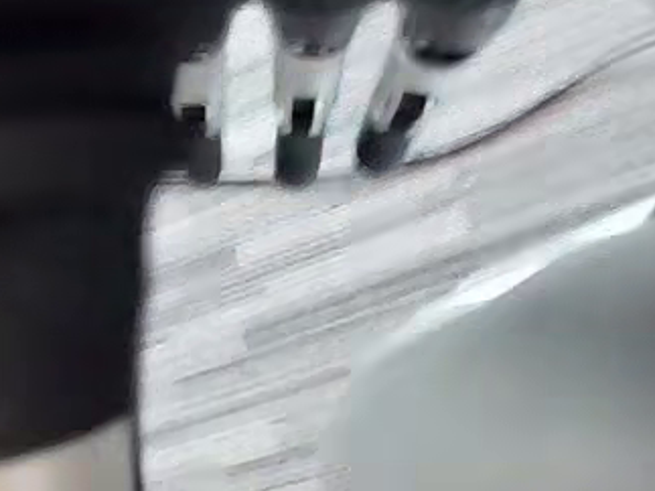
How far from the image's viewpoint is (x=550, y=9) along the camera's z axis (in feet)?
2.201

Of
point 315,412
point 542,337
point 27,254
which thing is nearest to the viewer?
point 27,254

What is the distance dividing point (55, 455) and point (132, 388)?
14mm

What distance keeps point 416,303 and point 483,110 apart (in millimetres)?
197

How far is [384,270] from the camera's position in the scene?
2.034ft

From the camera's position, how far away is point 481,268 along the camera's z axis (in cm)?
60.7

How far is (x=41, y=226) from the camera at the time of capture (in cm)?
7.0

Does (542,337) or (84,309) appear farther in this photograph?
(542,337)

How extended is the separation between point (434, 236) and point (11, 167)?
0.572 meters

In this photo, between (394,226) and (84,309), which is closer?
(84,309)

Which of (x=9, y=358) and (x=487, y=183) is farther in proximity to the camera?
(x=487, y=183)

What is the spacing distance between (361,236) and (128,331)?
0.555 m

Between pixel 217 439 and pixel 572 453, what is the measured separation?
0.429 m

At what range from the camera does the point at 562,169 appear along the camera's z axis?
624 mm

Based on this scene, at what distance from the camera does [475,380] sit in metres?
0.280

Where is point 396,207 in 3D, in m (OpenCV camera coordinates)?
(0.064, -0.035, 0.636)

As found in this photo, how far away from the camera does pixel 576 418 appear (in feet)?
0.779

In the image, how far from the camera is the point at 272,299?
62.8 cm

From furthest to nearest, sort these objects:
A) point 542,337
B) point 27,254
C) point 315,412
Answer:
point 315,412
point 542,337
point 27,254

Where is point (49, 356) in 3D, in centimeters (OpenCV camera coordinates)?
(-3.6, 1.4, 7.3)

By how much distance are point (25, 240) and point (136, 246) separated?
0.015 metres

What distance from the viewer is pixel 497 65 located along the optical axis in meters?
0.661

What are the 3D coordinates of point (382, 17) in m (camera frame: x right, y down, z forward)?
(0.051, -0.235, 0.699)
